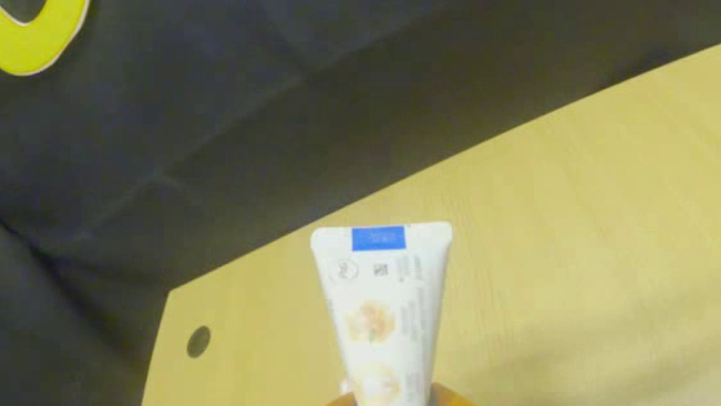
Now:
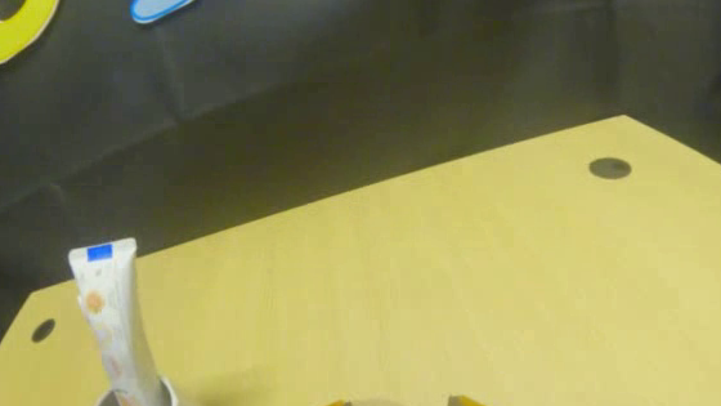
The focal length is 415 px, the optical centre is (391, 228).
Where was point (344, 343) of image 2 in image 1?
[607, 340]
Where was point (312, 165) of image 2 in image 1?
[487, 100]
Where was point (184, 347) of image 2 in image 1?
hidden
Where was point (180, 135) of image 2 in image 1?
[315, 90]
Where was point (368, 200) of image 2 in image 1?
[567, 137]
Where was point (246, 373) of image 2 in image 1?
[497, 386]
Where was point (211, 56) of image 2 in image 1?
out of view
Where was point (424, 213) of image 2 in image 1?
[643, 154]
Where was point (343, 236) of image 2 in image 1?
[556, 190]
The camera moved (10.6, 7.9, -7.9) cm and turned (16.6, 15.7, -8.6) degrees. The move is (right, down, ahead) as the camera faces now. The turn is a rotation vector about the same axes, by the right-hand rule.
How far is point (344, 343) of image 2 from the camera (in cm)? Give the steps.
In image 1: (607, 340)
Lens distortion: too large to triangulate
Depth: about 33.8 cm
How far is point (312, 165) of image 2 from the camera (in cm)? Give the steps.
In image 1: (487, 100)
Lens distortion: too large to triangulate
Depth: about 56.9 cm
